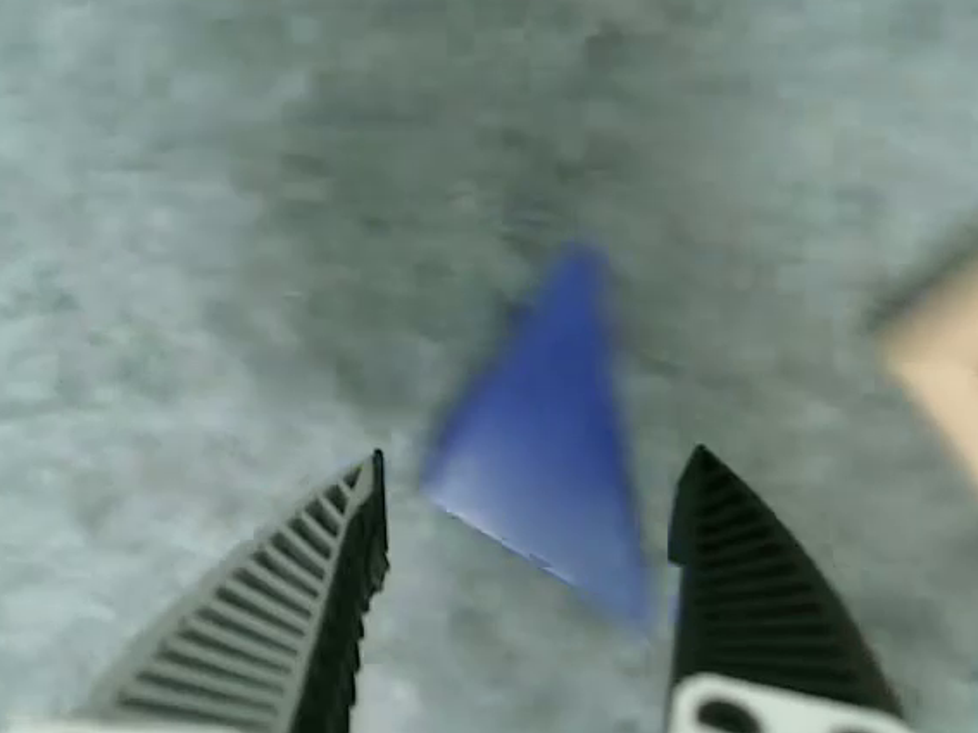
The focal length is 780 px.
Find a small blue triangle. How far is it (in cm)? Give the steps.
Location: (526, 464)
Opposite edges: (428, 463), (619, 435)
Size in pixels = √((619 - 428)² + (463 - 435)²) = 193 px
True size ≈ 3.1 cm
Distance = focal length · true size / size in pixels = 780 · 3.1 / 193 = 12.5 cm
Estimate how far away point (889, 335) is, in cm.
12.3
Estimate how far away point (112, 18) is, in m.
0.116
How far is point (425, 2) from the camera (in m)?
0.113
